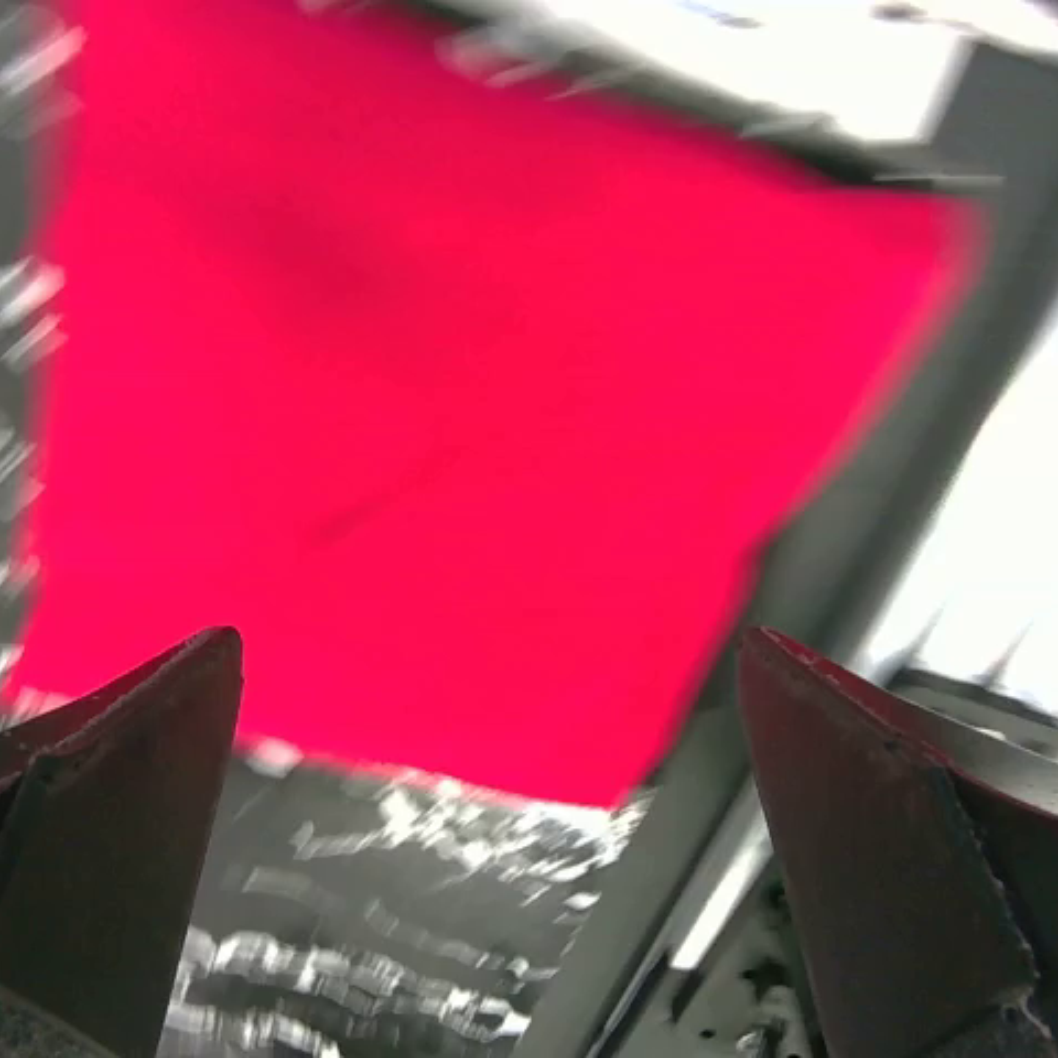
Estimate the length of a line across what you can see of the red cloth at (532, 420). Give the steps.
True size ≈ 22.5 cm
Edges: (63, 312), (813, 485)
Size in the image = √((813 - 63)² + (485 - 312)²) = 770 px
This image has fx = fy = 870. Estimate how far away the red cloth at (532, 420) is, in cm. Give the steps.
Depth = focal length × true size / size in the image = 870 × 22.5 / 770 = 25.4 cm
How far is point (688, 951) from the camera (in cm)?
36.5
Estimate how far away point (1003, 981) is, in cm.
7.2
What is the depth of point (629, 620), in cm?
27.8
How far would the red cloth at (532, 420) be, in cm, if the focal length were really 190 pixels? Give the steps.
Depth = focal length × true size / size in the image = 190 × 22.5 / 770 = 5.6 cm
